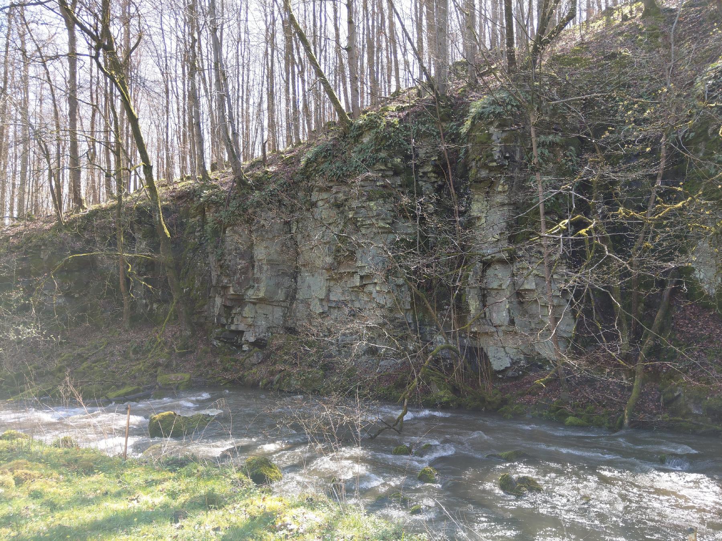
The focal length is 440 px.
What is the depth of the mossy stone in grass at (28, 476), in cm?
541.4
